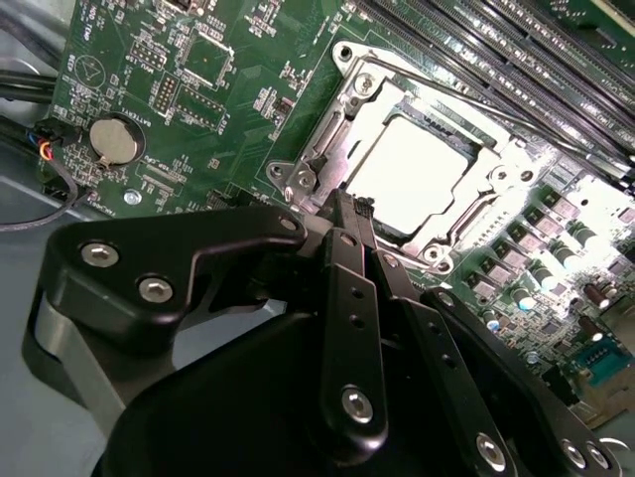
Input: I need to know which is nearer the camera, the spot at pixel column 597, row 96 or the spot at pixel column 213, row 312.
Output: the spot at pixel column 213, row 312
Input: Is the cpu cover @ column 332, row 160 at less than 0.08 m from the camera?
Output: no
Input: Camera distance of the coin battery @ column 115, row 139? Roughly is fine.
Output: around 0.16 m
Input: Compute the depth of the spot at pixel column 561, row 79 in camera coordinates. Roughly is fine.
Output: around 0.15 m
Input: What's the range from the camera to the spot at pixel column 217, row 227? Roughly is fine.
Output: around 0.09 m
Input: Please tell me the depth of the spot at pixel column 279, row 233 as seen from the camera. Roughly is fine.
Output: around 0.10 m
Input: what depth is the spot at pixel column 529, row 442 at
Roughly is fine.
Output: around 0.08 m
